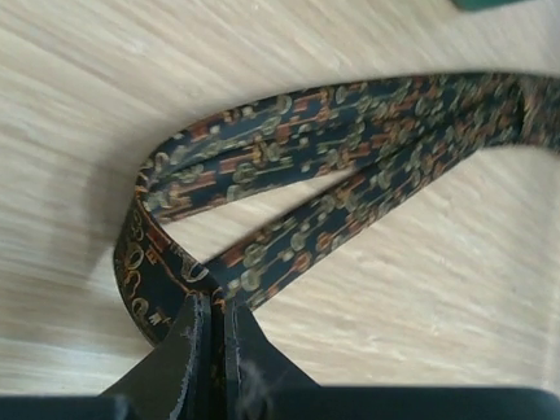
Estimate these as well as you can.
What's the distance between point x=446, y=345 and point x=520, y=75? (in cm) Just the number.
24.3

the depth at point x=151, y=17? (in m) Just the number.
0.211

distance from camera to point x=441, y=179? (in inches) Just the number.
14.9

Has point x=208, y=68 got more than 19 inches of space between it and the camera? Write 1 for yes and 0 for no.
0

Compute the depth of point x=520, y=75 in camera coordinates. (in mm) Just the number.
464

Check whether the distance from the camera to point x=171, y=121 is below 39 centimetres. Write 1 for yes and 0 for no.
1

